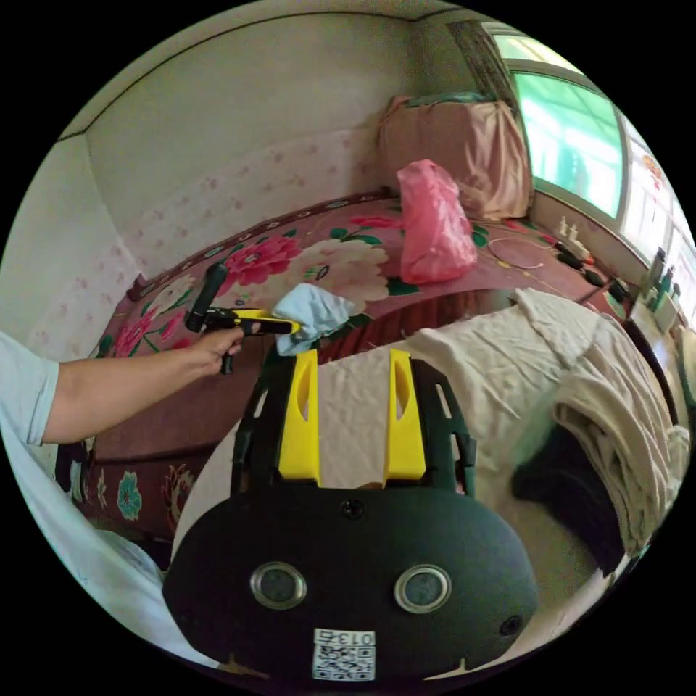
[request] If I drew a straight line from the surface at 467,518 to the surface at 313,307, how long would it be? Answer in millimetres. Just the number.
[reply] 496
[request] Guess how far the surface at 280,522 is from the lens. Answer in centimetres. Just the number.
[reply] 4.1
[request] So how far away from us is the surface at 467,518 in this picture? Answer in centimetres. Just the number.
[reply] 4.0
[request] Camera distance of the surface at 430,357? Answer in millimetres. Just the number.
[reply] 300
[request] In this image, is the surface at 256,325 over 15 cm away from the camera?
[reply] Yes.
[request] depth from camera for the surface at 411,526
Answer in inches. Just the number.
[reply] 1.6
